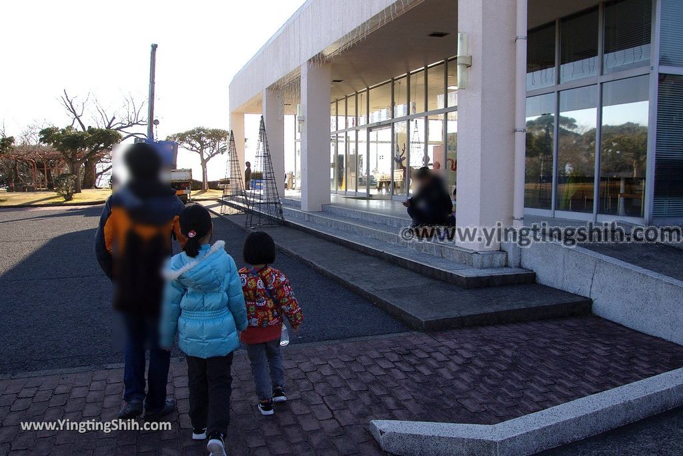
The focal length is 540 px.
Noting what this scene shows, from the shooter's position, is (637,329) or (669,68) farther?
(669,68)

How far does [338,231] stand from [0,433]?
29.2 feet

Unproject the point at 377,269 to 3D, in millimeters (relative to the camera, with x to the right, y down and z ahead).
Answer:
(556, 638, 8320)

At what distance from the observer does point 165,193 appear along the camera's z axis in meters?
0.65

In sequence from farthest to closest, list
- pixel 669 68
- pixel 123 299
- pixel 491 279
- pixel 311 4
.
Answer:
pixel 311 4, pixel 669 68, pixel 491 279, pixel 123 299

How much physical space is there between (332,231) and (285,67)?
6.75 meters

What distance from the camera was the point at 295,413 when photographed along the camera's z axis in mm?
3938

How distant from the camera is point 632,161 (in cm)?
899

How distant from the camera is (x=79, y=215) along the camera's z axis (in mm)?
19125

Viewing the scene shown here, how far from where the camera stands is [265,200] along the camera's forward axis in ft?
57.9

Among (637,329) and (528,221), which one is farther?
(528,221)

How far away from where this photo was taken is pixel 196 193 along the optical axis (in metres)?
29.0

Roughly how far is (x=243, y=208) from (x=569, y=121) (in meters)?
12.4

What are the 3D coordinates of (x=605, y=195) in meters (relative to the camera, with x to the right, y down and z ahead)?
(4.62, -0.58, 9.52)

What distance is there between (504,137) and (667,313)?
3.15 meters

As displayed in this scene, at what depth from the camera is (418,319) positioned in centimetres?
573

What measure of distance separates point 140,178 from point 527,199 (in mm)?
11725

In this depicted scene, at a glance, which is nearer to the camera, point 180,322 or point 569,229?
point 180,322

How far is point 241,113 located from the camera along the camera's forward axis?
87.9 ft

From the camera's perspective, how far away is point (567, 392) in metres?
4.27

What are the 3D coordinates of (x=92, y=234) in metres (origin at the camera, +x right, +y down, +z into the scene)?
(-6.35, 0.16, 13.88)

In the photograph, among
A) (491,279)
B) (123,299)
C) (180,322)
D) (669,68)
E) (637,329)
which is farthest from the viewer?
(669,68)

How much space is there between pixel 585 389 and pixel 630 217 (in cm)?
570
